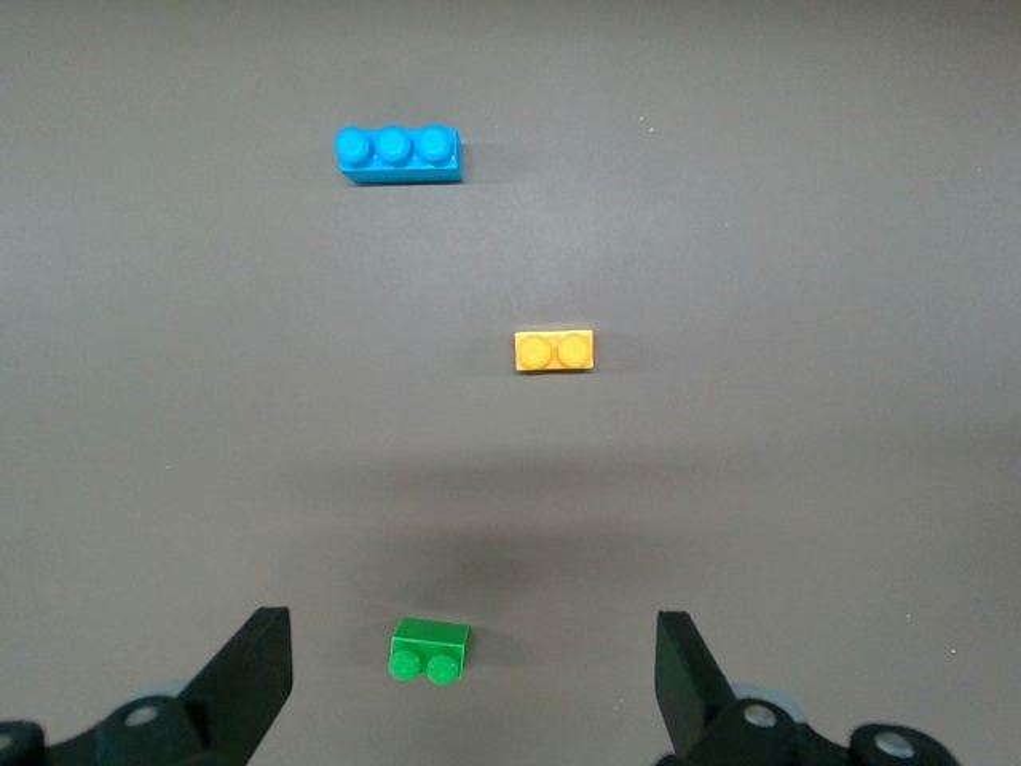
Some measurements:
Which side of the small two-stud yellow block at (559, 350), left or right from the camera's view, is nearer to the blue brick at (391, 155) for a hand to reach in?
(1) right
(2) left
(2) left
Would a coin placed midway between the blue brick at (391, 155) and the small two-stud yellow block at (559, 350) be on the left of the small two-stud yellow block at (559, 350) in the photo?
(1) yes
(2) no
(1) yes
